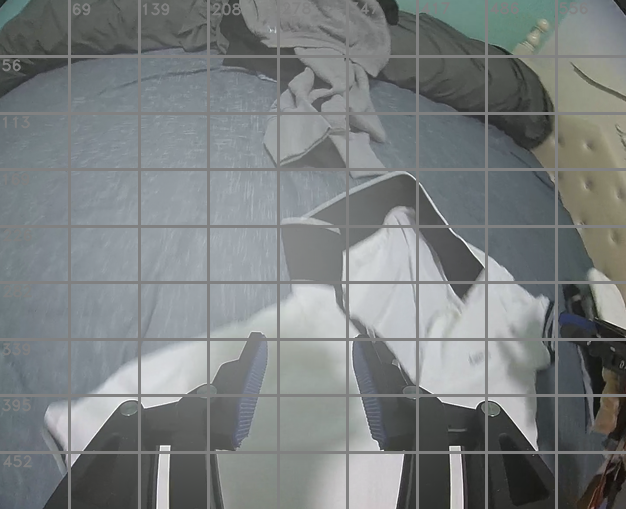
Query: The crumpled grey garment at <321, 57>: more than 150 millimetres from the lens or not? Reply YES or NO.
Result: YES
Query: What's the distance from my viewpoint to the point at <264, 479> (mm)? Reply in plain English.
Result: Somewhere near 155 millimetres.
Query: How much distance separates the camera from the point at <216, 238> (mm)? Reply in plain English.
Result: 242 millimetres, roughly.
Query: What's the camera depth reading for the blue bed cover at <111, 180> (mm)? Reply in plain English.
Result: About 227 millimetres.
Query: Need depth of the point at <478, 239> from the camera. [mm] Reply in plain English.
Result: Close to 385 millimetres.
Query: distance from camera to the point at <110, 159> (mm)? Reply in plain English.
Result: The point at <110, 159> sits about 237 millimetres away.
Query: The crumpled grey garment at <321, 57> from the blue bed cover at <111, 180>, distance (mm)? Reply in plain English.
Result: About 379 millimetres, straight-line.
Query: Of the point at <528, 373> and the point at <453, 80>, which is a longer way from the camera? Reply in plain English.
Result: Probably the point at <453, 80>.
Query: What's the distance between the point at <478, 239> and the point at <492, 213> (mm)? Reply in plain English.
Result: Straight line: 114 millimetres.
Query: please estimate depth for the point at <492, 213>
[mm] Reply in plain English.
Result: I'd say 442 millimetres.
